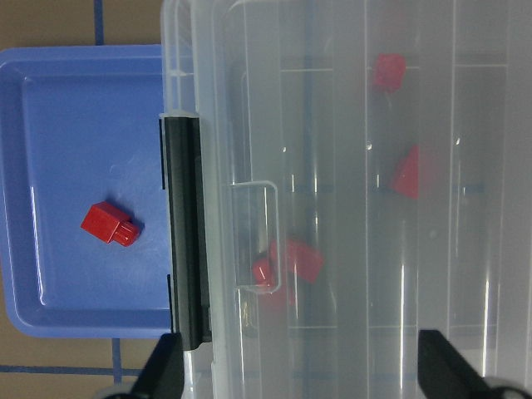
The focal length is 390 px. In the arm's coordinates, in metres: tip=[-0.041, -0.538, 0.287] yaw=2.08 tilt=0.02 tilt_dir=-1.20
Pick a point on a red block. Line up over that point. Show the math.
Red block: at (110, 224)
Where the gripper would land: (285, 223)
Error right in the picture ≈ -0.195 m
Error up in the picture ≈ 0.006 m
Picture right, in the arm's axes = (cos(yaw), sin(yaw)) = (cos(2.08), sin(2.08)) = (-0.487, 0.873)
Picture up, in the arm's axes = (-sin(yaw), cos(yaw)) = (-0.873, -0.487)
Move = error right * picture right + error up * picture up = -0.195 * (-0.487, 0.873) + 0.006 * (-0.873, -0.487) = (0.090, -0.173) m
Target = tip + move = (-0.041, -0.538) + (0.090, -0.173) = (0.049, -0.711) m
Distance to move = sqrt(0.090^2 + (-0.173)^2) = 0.195 m
Lined up to begin with (within 0.02 m)? 0.195 >= 0.02, so no
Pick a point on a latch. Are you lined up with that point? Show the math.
Latch: at (184, 241)
Where the gripper would land: (285, 223)
Error right in the picture ≈ -0.057 m
Error up in the picture ≈ 0.033 m (as if seen from straight overhead; perspective puts the point's pixel below the landing spot)
Picture right, in the arm's axes = (cos(yaw), sin(yaw)) = (cos(2.08), sin(2.08)) = (-0.487, 0.873)
Picture up, in the arm's axes = (-sin(yaw), cos(yaw)) = (-0.873, -0.487)
Move = error right * picture right + error up * picture up = -0.057 * (-0.487, 0.873) + 0.033 * (-0.873, -0.487) = (-0.001, -0.066) m
Target = tip + move = (-0.041, -0.538) + (-0.001, -0.066) = (-0.042, -0.604) m
Distance to move = sqrt((-0.001)^2 + (-0.066)^2) = 0.066 m
Lined up (within 0.02 m)? 0.066 >= 0.02, so no
